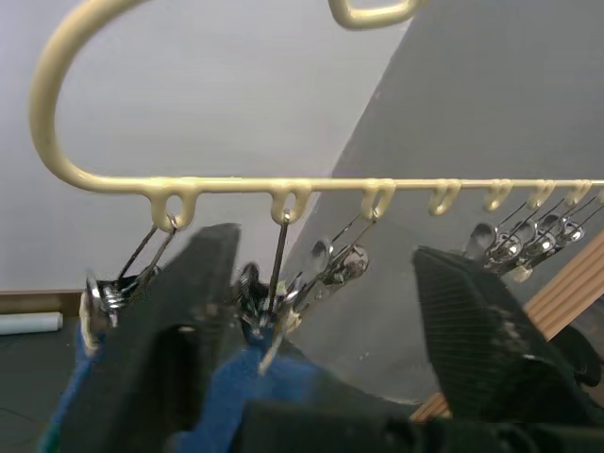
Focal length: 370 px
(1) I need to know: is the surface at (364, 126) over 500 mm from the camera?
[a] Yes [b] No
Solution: [a] Yes
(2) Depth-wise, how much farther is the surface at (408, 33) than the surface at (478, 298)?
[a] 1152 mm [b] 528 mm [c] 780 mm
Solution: [c] 780 mm
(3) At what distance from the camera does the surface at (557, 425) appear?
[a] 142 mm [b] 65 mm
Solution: [b] 65 mm
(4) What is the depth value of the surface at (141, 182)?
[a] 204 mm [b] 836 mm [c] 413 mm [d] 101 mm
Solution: [d] 101 mm
